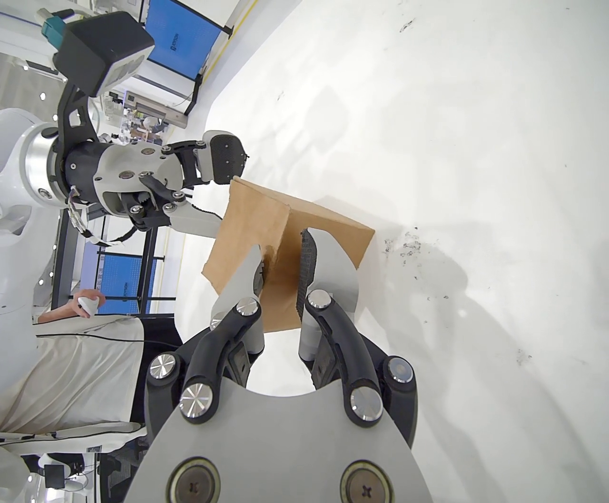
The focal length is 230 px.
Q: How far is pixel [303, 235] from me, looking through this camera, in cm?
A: About 11.7 cm.
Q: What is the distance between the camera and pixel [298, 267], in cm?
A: About 12.7 cm.
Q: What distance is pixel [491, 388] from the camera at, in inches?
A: About 3.9 in.
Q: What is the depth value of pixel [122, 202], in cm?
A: About 19.5 cm.
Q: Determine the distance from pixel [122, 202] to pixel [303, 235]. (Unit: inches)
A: About 6.7 in.
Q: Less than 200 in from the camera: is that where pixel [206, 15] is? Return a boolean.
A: True
